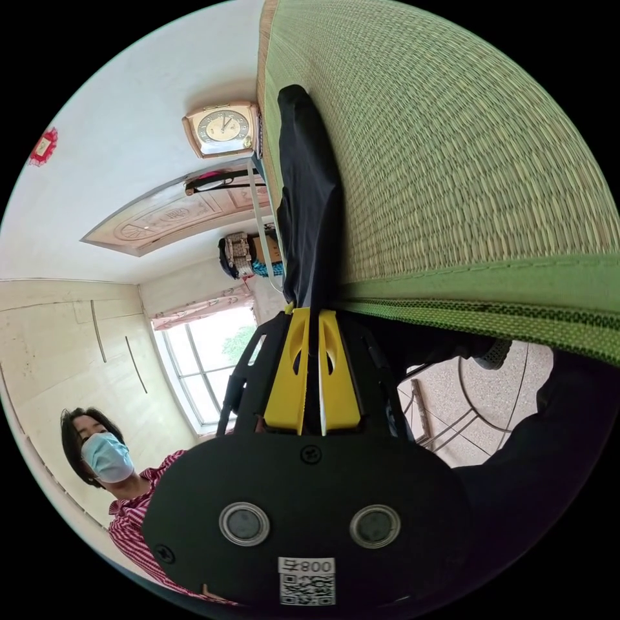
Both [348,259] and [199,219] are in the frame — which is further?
[199,219]

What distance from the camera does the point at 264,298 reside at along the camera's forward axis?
10.382 feet

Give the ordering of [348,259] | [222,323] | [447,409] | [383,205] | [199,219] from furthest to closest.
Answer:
[222,323] → [199,219] → [447,409] → [348,259] → [383,205]

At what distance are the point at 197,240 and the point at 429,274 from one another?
2.801m

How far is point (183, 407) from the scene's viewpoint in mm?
3231

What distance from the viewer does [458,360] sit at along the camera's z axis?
27.19 inches

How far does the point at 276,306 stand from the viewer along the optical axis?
3211 millimetres

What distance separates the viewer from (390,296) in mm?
131

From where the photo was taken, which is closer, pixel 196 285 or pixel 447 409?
pixel 447 409

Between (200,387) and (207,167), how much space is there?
415.5 centimetres

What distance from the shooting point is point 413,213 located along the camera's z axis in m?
0.090

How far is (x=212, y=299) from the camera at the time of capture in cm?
292.1

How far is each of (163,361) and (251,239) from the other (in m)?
3.184

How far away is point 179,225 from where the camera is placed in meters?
1.661

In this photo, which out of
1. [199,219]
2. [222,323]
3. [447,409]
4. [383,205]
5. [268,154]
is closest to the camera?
[383,205]

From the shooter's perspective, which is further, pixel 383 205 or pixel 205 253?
pixel 205 253

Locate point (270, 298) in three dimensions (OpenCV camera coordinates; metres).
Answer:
(-0.772, -0.313, 3.174)

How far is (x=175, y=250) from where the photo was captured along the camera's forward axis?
2096 millimetres

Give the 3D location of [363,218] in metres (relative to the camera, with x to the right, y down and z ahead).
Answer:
(0.044, -0.086, 0.145)

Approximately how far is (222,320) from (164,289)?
1.360 m

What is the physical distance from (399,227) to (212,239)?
281.2 cm

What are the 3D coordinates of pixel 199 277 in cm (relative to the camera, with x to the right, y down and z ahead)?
(-208.8, -69.7, 290.1)

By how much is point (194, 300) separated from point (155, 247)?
1329 millimetres
